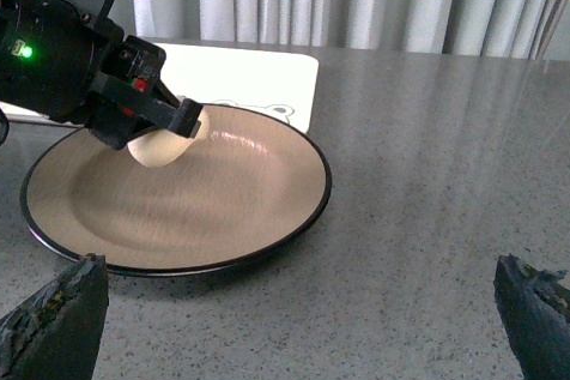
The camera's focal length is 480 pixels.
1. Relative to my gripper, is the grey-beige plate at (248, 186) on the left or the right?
left
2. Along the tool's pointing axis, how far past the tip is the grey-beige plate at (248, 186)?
24.1 centimetres
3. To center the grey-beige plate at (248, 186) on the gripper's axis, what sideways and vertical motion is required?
left 1.3 centimetres and down 13.6 centimetres
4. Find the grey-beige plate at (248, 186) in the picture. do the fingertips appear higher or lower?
lower
